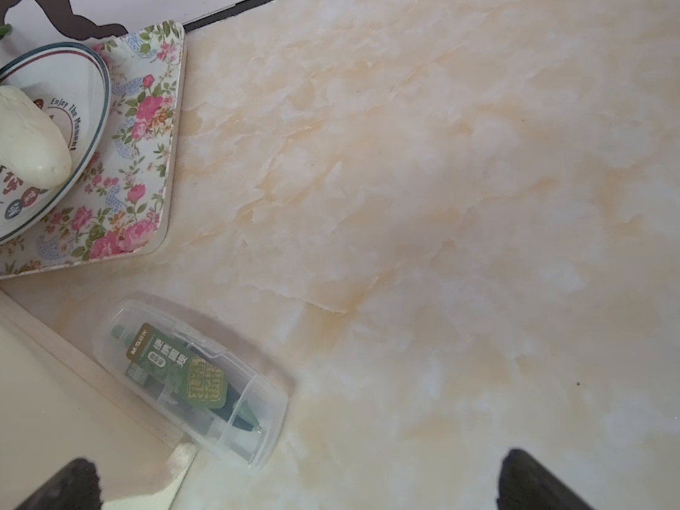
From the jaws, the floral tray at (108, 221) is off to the left as seen in the photo.
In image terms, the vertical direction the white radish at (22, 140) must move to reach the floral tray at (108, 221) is down.
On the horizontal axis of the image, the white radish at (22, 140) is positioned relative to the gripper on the left.
